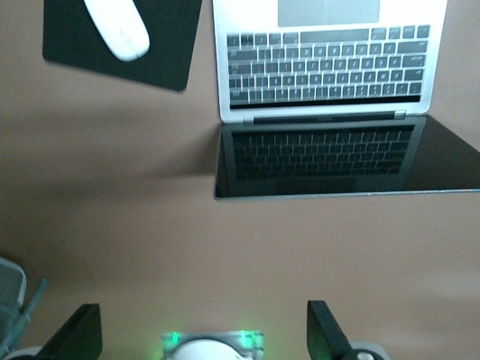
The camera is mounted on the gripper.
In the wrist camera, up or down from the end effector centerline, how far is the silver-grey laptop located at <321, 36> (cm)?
Up by 22.5 cm
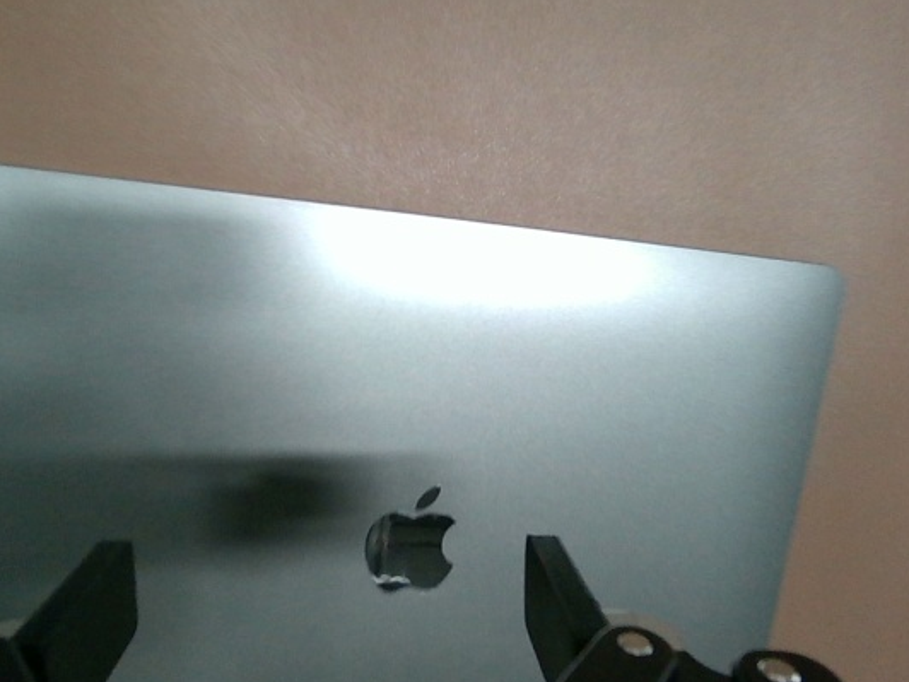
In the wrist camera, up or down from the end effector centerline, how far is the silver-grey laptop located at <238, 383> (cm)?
Up by 3.3 cm
